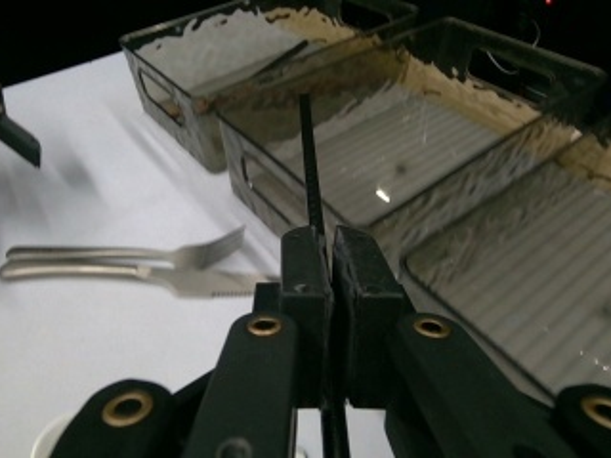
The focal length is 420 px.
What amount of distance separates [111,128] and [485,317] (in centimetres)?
38.8

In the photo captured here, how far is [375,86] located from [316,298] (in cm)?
36.3

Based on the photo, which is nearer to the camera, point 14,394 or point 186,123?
point 14,394

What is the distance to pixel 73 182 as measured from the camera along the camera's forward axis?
367mm

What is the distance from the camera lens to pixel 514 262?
29.4 centimetres

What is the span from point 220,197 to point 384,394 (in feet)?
0.949

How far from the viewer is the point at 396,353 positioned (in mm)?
69

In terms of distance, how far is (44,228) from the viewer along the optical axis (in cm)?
32.8

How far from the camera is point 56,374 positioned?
24.3 cm

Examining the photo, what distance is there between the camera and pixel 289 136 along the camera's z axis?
0.363 metres

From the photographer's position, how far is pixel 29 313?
274mm

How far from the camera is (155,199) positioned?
348mm

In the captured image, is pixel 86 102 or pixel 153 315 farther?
pixel 86 102

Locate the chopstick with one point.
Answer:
(308, 163)

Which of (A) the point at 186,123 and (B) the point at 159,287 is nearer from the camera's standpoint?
(B) the point at 159,287

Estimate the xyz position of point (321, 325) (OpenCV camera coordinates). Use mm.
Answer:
(3, 17, 73)

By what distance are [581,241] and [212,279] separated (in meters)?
0.264

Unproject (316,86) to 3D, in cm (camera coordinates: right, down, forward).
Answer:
(0.8, -11.9, 34.8)
